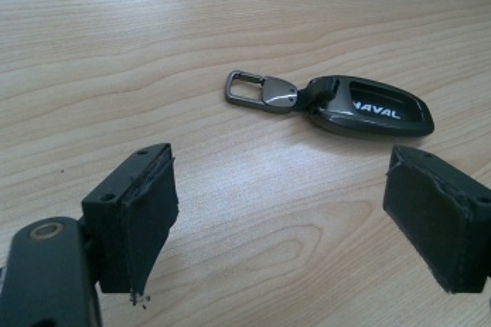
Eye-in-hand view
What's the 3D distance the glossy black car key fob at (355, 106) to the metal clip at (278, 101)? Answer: I get 4.6 cm.
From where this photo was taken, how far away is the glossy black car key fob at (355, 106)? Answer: That's 18.2 cm.
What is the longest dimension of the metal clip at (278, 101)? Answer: Around 4.3 cm, longest side.
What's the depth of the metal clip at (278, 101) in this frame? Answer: About 17.8 cm.
